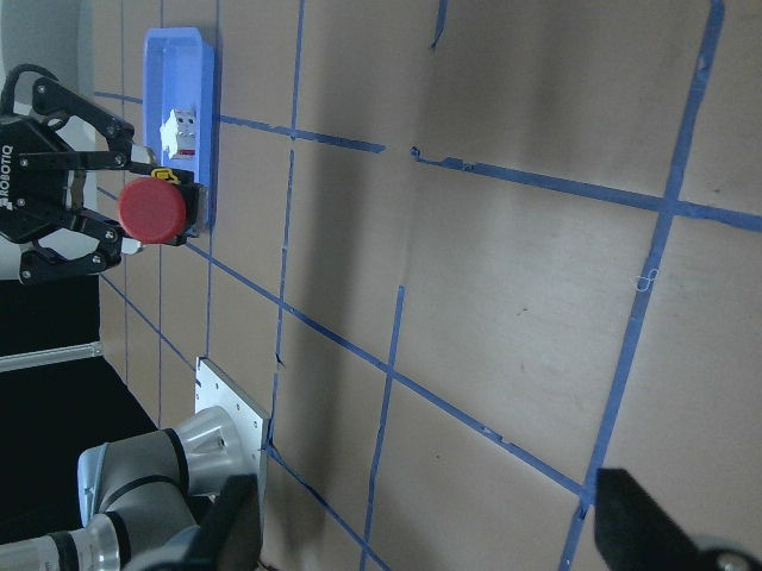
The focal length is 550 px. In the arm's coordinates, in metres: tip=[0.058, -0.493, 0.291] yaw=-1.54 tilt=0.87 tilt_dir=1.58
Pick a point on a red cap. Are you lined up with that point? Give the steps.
Red cap: at (149, 207)
Spot straight below the gripper: (754, 349)
Error right in the picture ~ -0.266 m
Error up in the picture ~ 0.098 m
Picture right, in the arm's axes = (cos(yaw), sin(yaw)) = (cos(-1.54), sin(-1.54)) = (0.031, -1.000)
Picture up, in the arm's axes = (-sin(yaw), cos(yaw)) = (1.000, 0.031)
Move = error right * picture right + error up * picture up = -0.266 * (0.031, -1.000) + 0.098 * (1.000, 0.031) = (0.090, 0.269) m
New position = tip + move = (0.058, -0.493) + (0.090, 0.269) = (0.148, -0.224) m
Distance to move = sqrt(0.090**2 + 0.269**2) = 0.284 m
Lined up (within 0.02 m)? 0.284 >= 0.02, so no
